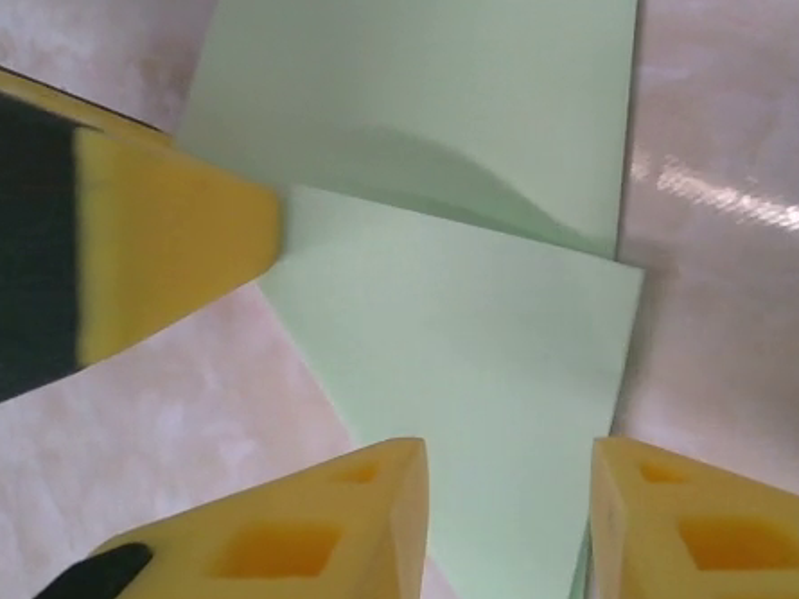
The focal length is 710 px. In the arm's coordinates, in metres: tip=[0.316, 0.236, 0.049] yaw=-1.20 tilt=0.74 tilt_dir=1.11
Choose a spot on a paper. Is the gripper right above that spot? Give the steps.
Paper: pixel (453, 0)
Going straight down, the gripper lands at: (628, 411)
Gap right in the picture: about -0.037 m
Gap up in the picture: about 0.083 m
Picture right, in the arm's axes = (cos(yaw), sin(yaw)) = (cos(-1.20), sin(-1.20)) = (0.362, -0.932)
Picture up, in the arm's axes = (-sin(yaw), cos(yaw)) = (0.932, 0.362)
Move = gap right * picture right + gap up * picture up = -0.037 * (0.362, -0.932) + 0.083 * (0.932, 0.362) = (0.064, 0.065) m
Target = tip + move = (0.316, 0.236) + (0.064, 0.065) = (0.380, 0.301) m
Distance to move = sqrt(0.064^2 + 0.065^2) = 0.091 m
Lined up (within 0.02 m)? 0.091 >= 0.02, so no
